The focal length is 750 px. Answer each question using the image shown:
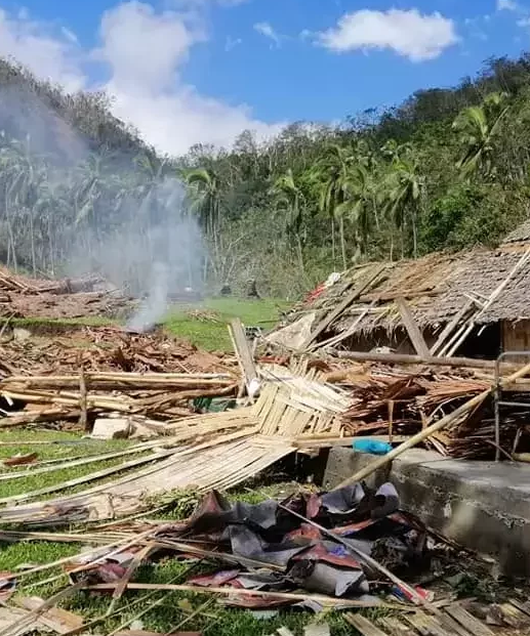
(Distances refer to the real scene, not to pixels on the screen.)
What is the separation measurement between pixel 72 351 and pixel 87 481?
28.5ft

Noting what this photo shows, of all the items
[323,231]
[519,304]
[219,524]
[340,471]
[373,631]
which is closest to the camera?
[373,631]

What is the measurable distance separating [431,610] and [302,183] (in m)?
48.5

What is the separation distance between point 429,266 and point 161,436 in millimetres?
8796

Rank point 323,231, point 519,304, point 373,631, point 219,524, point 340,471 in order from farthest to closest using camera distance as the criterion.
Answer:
point 323,231, point 519,304, point 340,471, point 219,524, point 373,631

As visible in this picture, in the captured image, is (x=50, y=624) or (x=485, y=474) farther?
(x=485, y=474)

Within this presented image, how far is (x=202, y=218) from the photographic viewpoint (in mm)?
54098

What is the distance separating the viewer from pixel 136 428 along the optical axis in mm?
10951

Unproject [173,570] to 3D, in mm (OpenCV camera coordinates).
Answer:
(-609, 1691, 4999)

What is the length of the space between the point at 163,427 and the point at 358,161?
128ft

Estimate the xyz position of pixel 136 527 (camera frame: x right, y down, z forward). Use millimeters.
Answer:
(-1000, 1640, 5845)

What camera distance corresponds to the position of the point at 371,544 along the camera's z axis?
5058mm

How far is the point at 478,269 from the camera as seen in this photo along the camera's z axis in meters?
14.9

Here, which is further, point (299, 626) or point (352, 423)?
point (352, 423)

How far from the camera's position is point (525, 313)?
12430mm

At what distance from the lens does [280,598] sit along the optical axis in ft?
14.6

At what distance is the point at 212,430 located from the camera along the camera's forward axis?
8922 millimetres

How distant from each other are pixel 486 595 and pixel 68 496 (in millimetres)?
4066

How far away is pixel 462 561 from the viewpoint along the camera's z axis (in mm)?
5332

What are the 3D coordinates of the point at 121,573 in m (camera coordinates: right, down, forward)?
(-0.92, 1.64, 4.80)

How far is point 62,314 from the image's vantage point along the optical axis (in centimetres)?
2644

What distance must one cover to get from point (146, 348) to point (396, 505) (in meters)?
10.3

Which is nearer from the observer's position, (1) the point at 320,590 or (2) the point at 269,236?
(1) the point at 320,590
